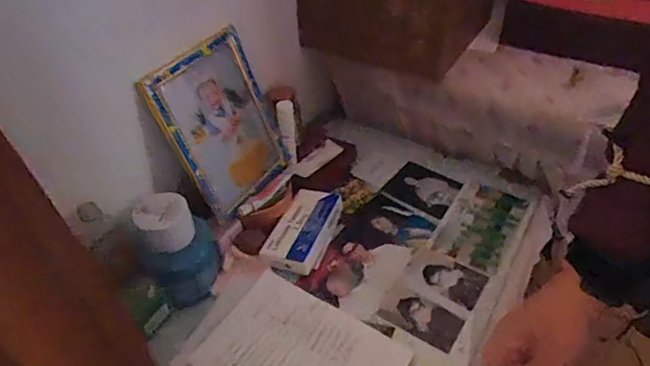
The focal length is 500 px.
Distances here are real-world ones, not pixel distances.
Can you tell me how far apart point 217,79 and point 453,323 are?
38.1cm

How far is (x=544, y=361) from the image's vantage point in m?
0.385

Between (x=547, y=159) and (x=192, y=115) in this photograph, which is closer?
(x=192, y=115)

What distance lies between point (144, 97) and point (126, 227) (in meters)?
0.140

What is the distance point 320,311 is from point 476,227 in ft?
0.780

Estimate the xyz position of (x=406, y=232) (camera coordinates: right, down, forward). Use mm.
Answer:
(106, 64, 646)

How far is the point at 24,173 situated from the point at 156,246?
0.240m

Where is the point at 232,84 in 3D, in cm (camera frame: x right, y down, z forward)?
(-11.1, -11.8, 59.7)

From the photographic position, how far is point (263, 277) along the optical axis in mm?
577

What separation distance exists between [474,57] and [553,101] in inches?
5.30

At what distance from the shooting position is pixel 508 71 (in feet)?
2.196

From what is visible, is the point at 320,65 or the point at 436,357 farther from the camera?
the point at 320,65

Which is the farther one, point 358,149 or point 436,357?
point 358,149

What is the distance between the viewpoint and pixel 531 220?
649 mm

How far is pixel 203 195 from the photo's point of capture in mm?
571

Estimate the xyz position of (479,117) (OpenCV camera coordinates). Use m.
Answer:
(0.211, -0.089, 0.679)

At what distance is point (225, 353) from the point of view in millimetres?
517

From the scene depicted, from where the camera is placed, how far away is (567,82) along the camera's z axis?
646mm

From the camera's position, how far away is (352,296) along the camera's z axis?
1.871ft

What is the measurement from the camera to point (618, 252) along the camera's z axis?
35.8cm

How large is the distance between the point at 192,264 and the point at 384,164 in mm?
322

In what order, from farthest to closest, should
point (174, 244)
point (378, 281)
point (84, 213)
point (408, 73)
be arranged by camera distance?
point (408, 73), point (378, 281), point (174, 244), point (84, 213)

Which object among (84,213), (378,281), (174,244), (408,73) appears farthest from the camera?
(408,73)
